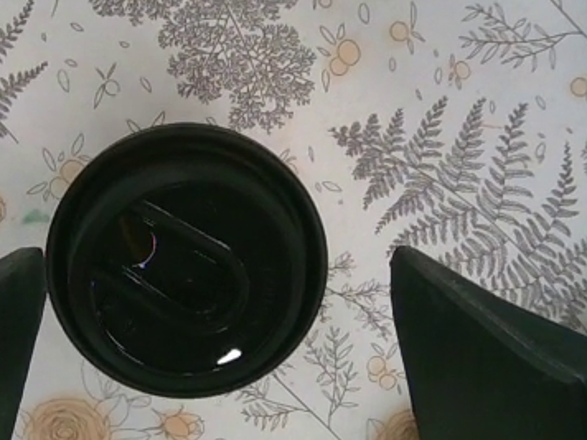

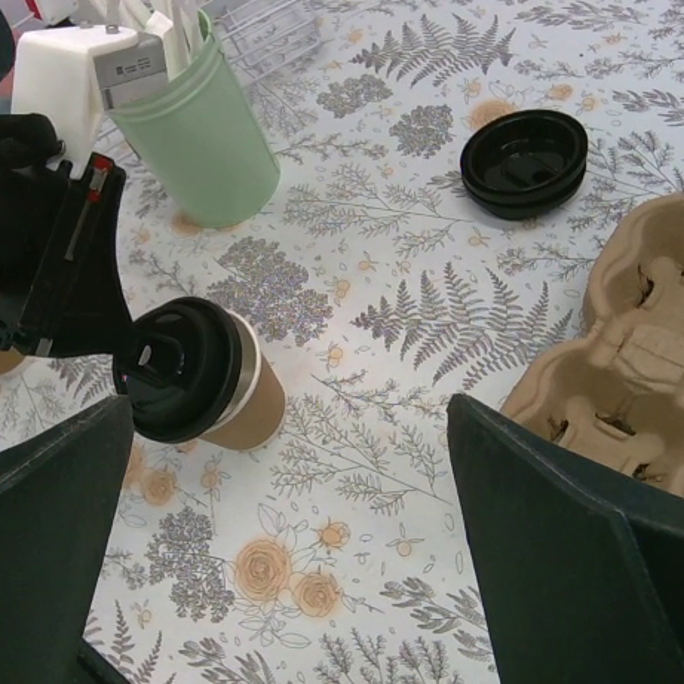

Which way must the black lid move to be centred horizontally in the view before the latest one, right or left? Right
